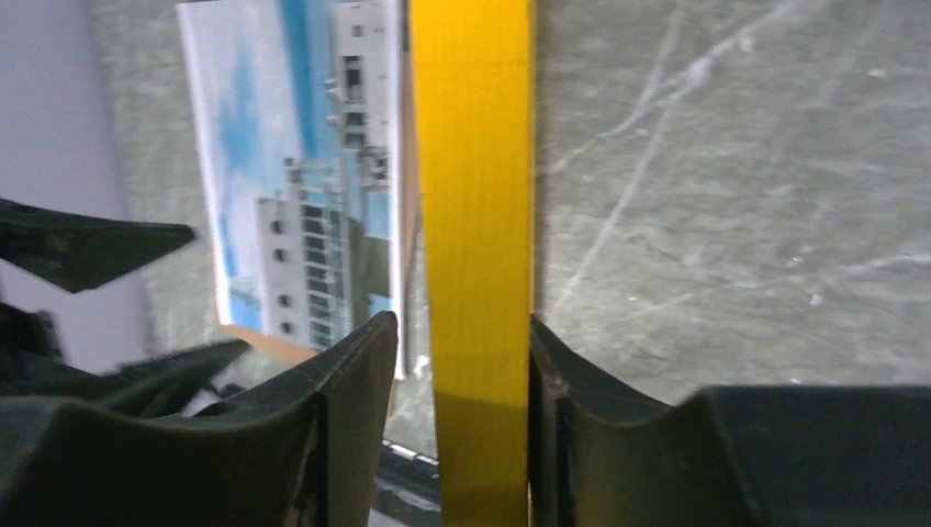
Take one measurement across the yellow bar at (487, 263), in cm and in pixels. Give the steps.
Physical size: about 2.1 cm
Endpoints: (427, 263), (530, 263)
Apparent size = 530 - 427 = 103 px
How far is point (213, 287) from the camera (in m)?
0.661
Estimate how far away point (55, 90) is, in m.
0.609
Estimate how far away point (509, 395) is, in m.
0.103
